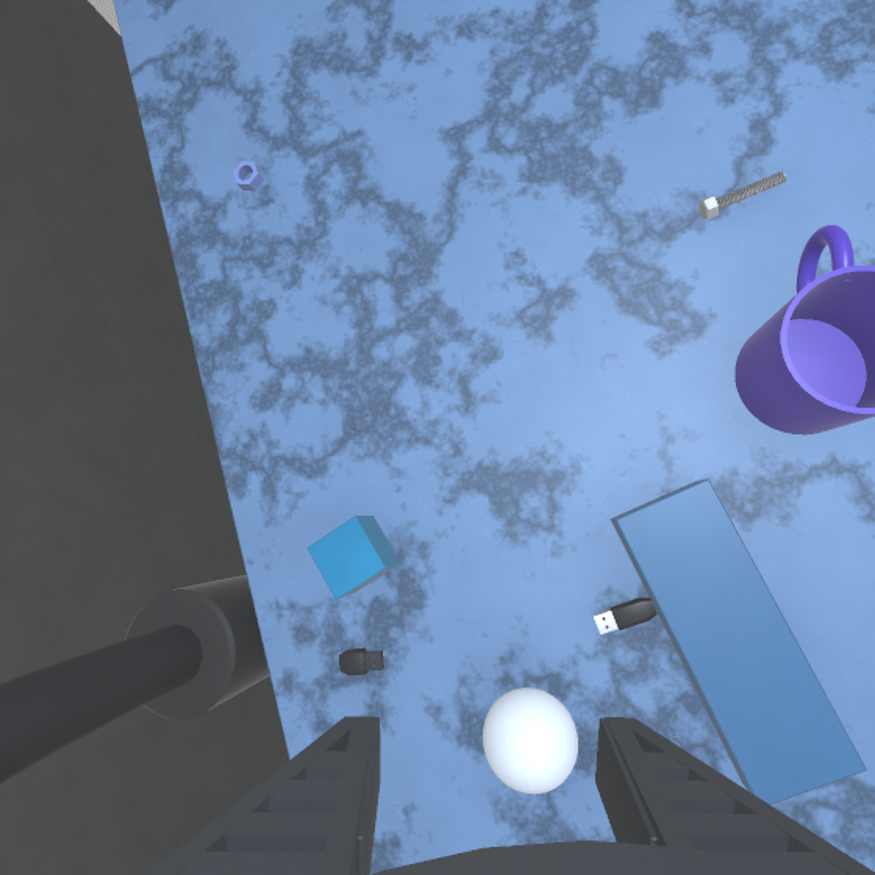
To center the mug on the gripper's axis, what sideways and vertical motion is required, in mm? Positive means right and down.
(233, -57)
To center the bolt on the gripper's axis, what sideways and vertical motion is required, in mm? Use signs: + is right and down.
(191, -154)
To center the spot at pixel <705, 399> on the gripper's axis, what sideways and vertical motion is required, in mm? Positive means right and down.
(169, -22)
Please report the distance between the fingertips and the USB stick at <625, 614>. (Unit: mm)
297
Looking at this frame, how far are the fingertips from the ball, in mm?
260
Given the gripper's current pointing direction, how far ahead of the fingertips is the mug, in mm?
284
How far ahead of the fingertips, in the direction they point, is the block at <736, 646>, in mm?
214
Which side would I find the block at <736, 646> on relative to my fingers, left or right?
right
